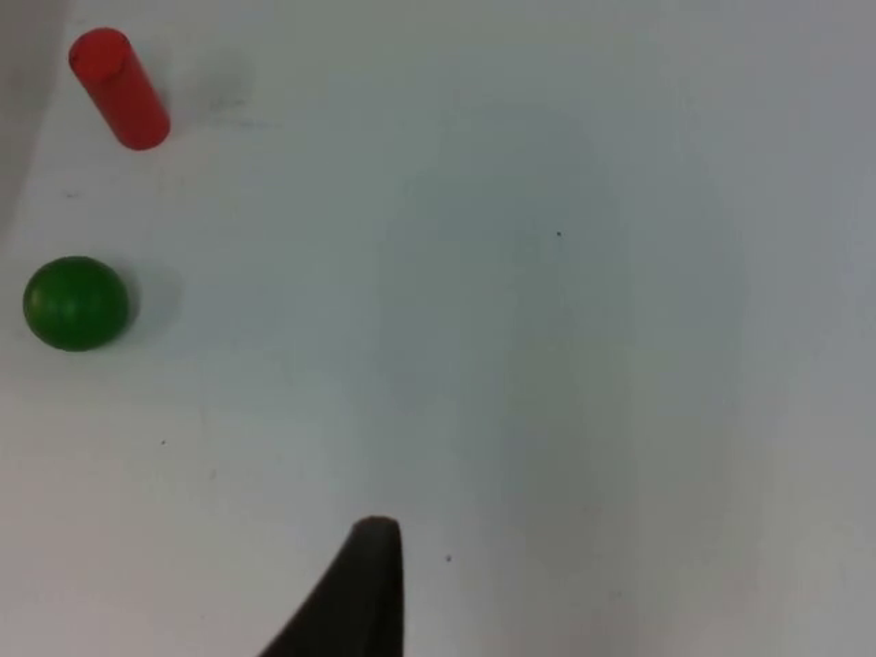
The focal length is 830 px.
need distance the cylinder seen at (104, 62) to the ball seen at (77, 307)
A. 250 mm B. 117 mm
B
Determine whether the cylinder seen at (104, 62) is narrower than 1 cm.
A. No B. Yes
A
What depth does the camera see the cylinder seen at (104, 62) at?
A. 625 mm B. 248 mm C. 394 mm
C
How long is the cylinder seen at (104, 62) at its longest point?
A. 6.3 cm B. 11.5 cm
A
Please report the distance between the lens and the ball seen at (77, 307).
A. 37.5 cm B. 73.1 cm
A
